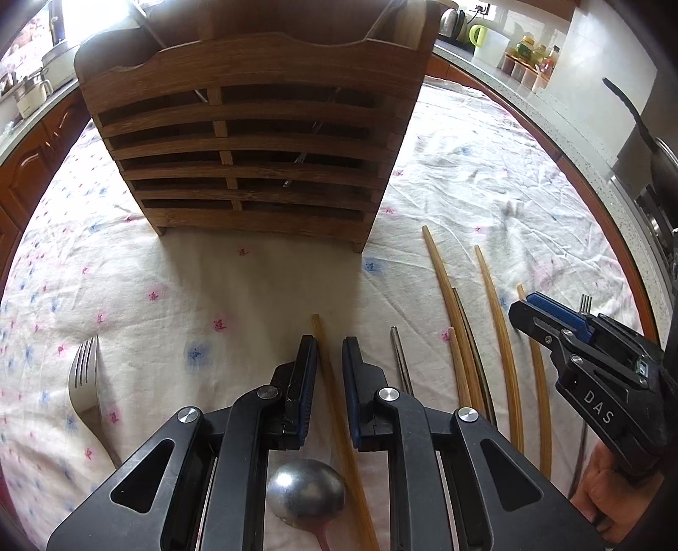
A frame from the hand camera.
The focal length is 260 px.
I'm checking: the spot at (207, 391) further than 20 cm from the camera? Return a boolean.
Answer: False
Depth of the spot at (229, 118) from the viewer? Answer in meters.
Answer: It's roughly 0.083 m from the lens.
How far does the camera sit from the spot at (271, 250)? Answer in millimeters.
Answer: About 150 mm.
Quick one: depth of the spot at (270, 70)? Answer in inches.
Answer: The spot at (270, 70) sits about 2.6 in away.
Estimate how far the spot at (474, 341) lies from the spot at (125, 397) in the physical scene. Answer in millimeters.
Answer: Roughly 199 mm in a straight line.
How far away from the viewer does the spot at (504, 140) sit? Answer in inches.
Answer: Its depth is about 11.0 in.
